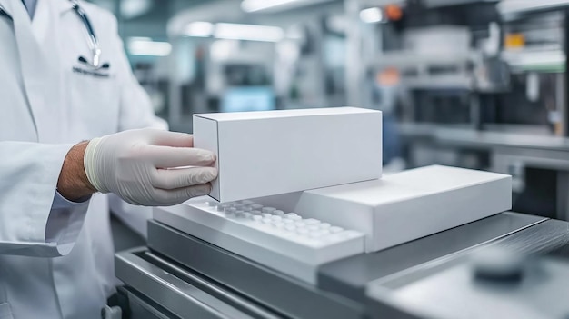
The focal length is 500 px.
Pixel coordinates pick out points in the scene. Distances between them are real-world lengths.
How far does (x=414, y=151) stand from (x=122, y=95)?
7.79 feet

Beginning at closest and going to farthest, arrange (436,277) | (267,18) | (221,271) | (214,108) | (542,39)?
(436,277), (221,271), (542,39), (214,108), (267,18)

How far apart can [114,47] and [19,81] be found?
0.34m

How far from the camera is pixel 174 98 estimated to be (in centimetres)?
565

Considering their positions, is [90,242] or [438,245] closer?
[438,245]

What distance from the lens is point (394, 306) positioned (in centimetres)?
47

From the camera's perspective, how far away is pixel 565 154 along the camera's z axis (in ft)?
6.75

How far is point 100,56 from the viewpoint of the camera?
1.18m

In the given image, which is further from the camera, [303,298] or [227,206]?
[227,206]

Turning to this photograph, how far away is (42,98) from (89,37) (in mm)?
237

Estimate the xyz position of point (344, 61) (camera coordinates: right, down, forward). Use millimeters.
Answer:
(927, -1528, 7797)

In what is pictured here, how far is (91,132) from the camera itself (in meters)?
1.15

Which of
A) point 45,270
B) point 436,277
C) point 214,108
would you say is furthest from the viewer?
point 214,108

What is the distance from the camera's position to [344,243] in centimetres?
57

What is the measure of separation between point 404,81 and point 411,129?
36 cm

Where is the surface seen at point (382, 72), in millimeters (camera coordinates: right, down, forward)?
(772, -690, 3959)

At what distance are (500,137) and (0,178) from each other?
2.30m

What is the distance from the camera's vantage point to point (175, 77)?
6109 mm

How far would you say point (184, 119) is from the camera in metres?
5.37

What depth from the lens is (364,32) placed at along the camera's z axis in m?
3.27

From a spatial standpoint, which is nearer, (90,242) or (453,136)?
(90,242)

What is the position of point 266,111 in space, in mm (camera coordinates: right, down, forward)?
(-27, -72, 751)

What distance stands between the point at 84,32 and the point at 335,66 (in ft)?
22.2
